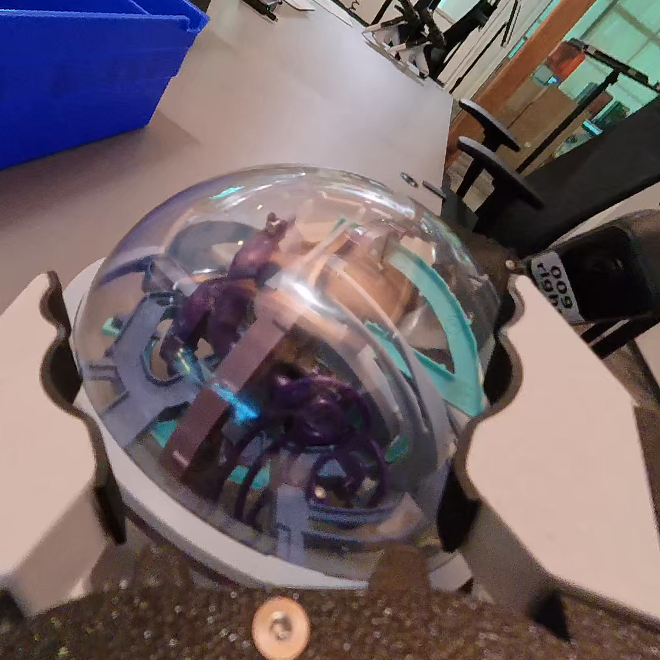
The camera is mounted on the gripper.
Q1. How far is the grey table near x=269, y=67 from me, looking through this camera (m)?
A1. About 0.709 m from the camera.

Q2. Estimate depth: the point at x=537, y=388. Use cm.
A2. Depth: 9.2 cm.

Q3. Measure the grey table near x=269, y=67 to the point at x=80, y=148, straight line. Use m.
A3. It comes to 0.489 m.

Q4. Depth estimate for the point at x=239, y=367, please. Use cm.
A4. 12.3 cm from the camera.

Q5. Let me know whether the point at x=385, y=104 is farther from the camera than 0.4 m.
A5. Yes

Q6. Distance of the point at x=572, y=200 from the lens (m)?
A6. About 1.222 m.

